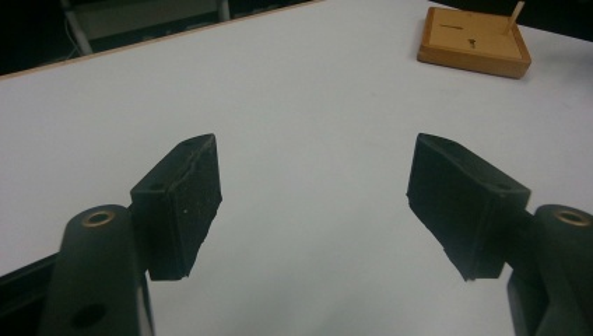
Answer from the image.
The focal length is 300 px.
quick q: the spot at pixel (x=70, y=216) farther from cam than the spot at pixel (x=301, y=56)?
No
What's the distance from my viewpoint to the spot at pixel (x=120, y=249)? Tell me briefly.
The spot at pixel (x=120, y=249) sits 60 mm from the camera.
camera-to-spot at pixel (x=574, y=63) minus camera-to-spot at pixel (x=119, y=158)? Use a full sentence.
Depth-wise, the spot at pixel (x=574, y=63) exceeds the spot at pixel (x=119, y=158) by 161 mm.
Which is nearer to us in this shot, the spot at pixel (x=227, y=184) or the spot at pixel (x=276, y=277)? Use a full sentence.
Of the two, the spot at pixel (x=227, y=184) and the spot at pixel (x=276, y=277), the one nearest the camera is the spot at pixel (x=276, y=277).
